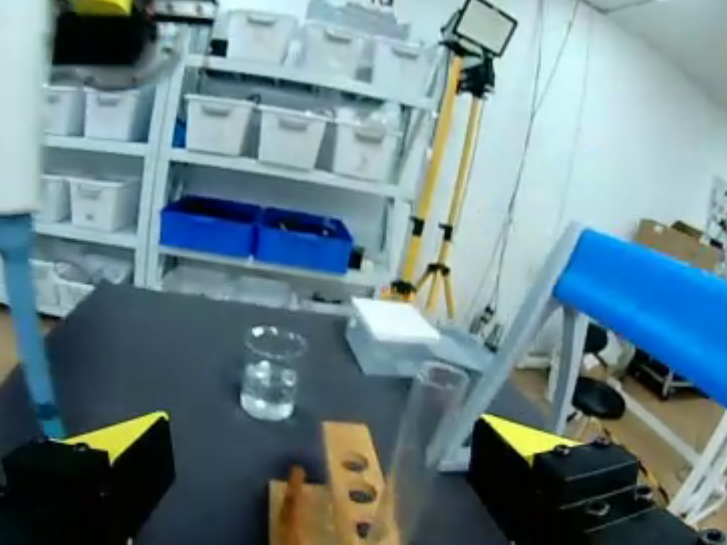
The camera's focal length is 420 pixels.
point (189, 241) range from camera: 5.5 feet
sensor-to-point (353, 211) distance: 7.9 feet
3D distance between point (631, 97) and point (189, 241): 10.6 feet
